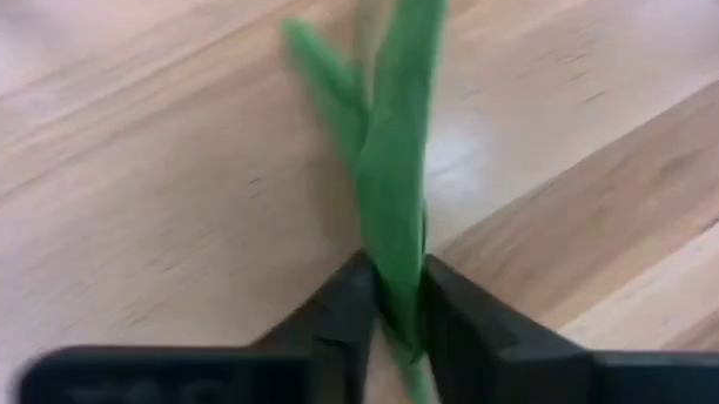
Query: how far away is point column 141, row 290 from the camera in this shot
1. 1.8 inches
2. 3.2 inches
Result: 2
Query: how far away is the yellow tulip near column 389, row 193 from the camera in this shot
1. 3.4 inches
2. 1.6 inches
3. 0.7 inches
4. 0.3 inches
Result: 1
Query: how far away is point column 486, row 92 from the camera in this shot
1. 1.7 inches
2. 6.7 inches
3. 13.1 inches
4. 3.4 inches
Result: 4
Query: how far away is point column 422, row 278 from the camera in this shot
1. 5.1 inches
2. 3.5 inches
Result: 2
